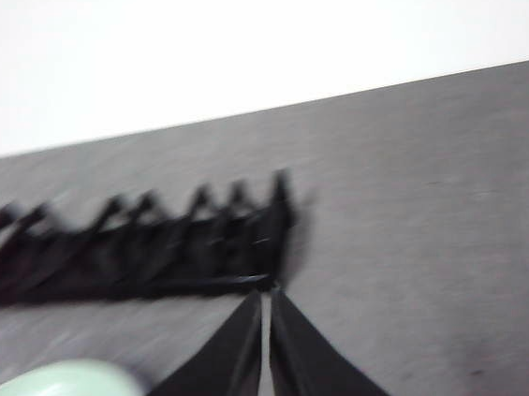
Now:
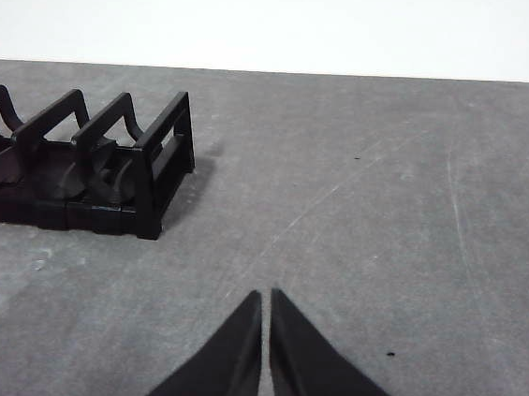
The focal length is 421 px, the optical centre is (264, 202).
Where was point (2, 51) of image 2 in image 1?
[120, 130]
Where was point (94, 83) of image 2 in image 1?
[195, 147]
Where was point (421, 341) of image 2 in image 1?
[502, 359]
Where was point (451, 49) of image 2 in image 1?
[514, 34]
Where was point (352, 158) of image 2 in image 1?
[429, 184]
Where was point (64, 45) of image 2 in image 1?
[165, 114]
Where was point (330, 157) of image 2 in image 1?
[408, 187]
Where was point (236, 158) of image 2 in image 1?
[327, 203]
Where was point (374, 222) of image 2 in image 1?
[455, 250]
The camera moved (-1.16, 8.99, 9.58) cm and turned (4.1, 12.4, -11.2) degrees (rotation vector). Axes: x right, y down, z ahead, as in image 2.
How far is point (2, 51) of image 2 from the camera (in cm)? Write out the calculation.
Match in image 1: (120, 130)
Lens distortion: small
With the camera's turn undone = (120, 130) rotated by (-4.1, -12.4, 11.2) degrees = (28, 117)
Parallax in y = 117 - 51 = 66 px
Pixels from centre = 117 - 202 = -85 px
Depth = (focal length * move down - pixels from centre * move ahead) / parallax = (421 * 8.99 - (-85) * 9.58) / 66 = (3784.79 - (-814.3)) / 66 = 4599.09 / 66 = 69.7 cm
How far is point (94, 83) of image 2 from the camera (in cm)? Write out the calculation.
Match in image 1: (195, 147)
Lens distortion: small
With the camera's turn undone = (195, 147) rotated by (-4.1, -12.4, 11.2) degrees = (108, 153)
Parallax in y = 153 - 83 = 70 px
Pixels from centre = 153 - 202 = -49 px
Depth = (focal length * move down - pixels from centre * move ahead) / parallax = (421 * 8.99 - (-49) * 9.58) / 70 = (3784.79 - (-469.42)) / 70 = 4254.21 / 70 = 60.8 cm
